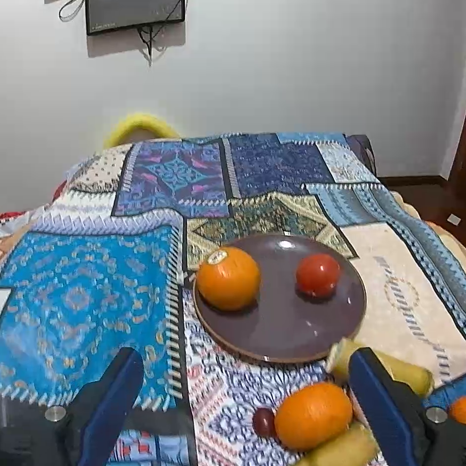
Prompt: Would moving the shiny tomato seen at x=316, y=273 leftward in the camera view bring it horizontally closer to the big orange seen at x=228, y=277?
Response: yes

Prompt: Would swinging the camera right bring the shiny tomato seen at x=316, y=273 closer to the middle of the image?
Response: yes

